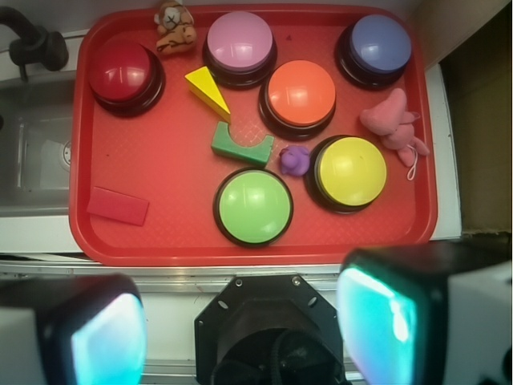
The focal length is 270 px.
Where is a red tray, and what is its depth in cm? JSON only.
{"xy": [177, 204], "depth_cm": 29.3}
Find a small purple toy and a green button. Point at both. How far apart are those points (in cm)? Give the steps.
Small purple toy: pixel (295, 159), depth ~ 27.0 cm
Green button: pixel (252, 206), depth ~ 25.9 cm
Gap across the image ~ 6.5 cm
Depth gap = 27.0 - 25.9 = 1.1 cm
Straight-line distance = sqrt(gap across the image**2 + depth gap**2) = sqrt(6.5**2 + 1.1**2) = 6.6 cm
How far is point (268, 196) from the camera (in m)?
0.260
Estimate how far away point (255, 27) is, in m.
0.273
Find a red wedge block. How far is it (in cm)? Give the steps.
Location: (119, 206)
Edges: (90, 199), (146, 214)
Apparent size = sqrt((146 - 90)**2 + (214 - 199)**2) = 58 px
Physical size ~ 6.2 cm
Distance = focal length * physical size / apparent size = 270 * 6.2 / 58 = 28.9 cm
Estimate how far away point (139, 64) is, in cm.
27.1
